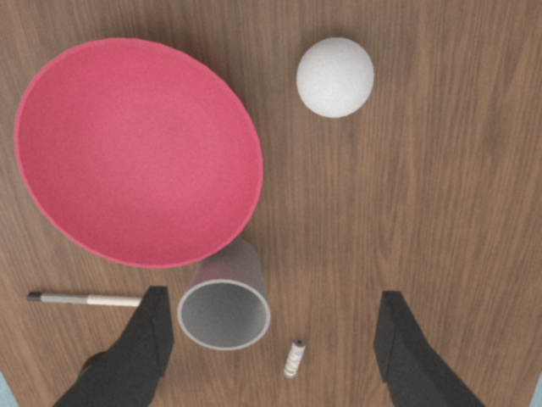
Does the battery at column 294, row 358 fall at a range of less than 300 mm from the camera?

No

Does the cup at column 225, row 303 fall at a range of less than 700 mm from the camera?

Yes

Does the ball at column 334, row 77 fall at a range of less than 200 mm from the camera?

No

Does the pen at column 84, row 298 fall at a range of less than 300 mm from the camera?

No

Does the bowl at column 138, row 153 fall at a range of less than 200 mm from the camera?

No

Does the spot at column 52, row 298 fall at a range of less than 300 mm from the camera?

No

